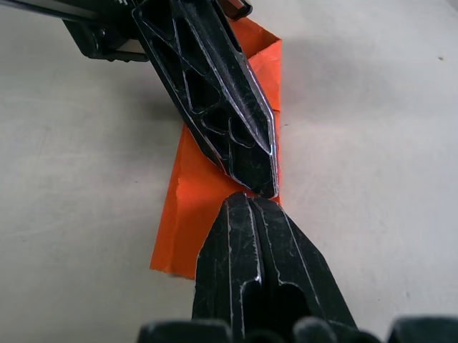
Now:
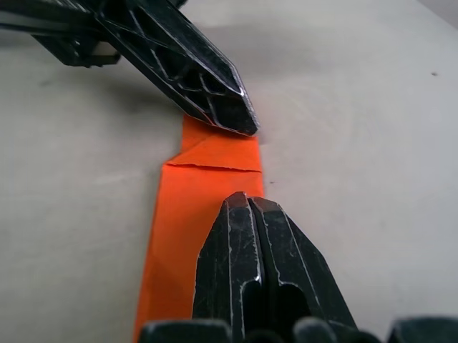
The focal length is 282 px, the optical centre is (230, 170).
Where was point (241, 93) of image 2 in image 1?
moved
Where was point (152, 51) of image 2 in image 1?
moved
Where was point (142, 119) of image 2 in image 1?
hidden
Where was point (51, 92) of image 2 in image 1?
hidden
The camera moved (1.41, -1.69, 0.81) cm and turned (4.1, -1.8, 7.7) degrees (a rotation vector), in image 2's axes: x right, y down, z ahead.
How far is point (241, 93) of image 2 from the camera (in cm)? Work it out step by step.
Same point in image 1: it moved, so can't triangulate
Depth: about 11.6 cm
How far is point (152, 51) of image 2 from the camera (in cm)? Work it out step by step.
Same point in image 1: it moved, so can't triangulate
Depth: about 11.0 cm
